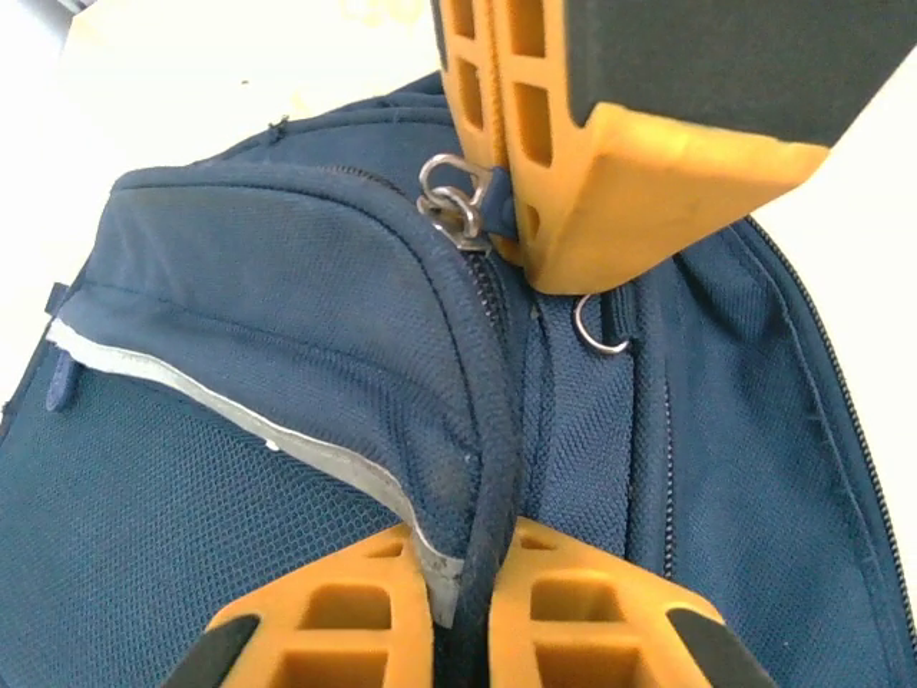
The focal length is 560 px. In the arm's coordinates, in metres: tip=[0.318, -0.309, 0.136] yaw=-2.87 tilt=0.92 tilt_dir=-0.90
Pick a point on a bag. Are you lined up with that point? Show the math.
Bag: pixel (278, 373)
Spot straight below the gripper: (612, 549)
Error right in the picture ≈ -0.031 m
Error up in the picture ≈ 0.030 m
Picture right, in the arm's axes = (cos(yaw), sin(yaw)) = (cos(-2.87), sin(-2.87)) = (-0.963, -0.268)
Picture up, in the arm's axes = (-sin(yaw), cos(yaw)) = (0.268, -0.963)
Move = error right × picture right + error up × picture up = -0.031 × (-0.963, -0.268) + 0.030 × (0.268, -0.963) = (0.038, -0.021) m
New position = tip + move = (0.318, -0.309) + (0.038, -0.021) = (0.356, -0.330) m
Distance to move = √(0.038² + (-0.021)²) = 0.043 m
Lined up (within 0.02 m)? 0.043 ≥ 0.02, so no
